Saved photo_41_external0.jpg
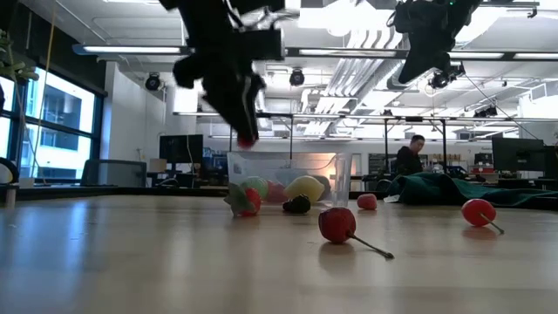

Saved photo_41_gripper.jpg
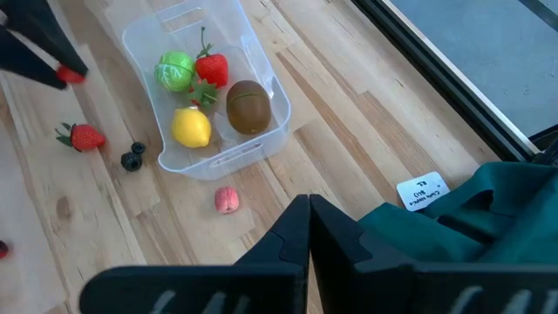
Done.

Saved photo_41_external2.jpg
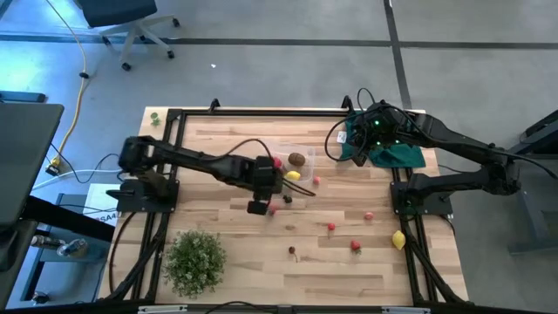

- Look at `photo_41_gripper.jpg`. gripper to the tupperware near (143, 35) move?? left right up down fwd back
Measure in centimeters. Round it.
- Relative to the gripper's fingertips, the tupperware near (143, 35) is positioned 21 cm to the left, 8 cm up and 34 cm forward.
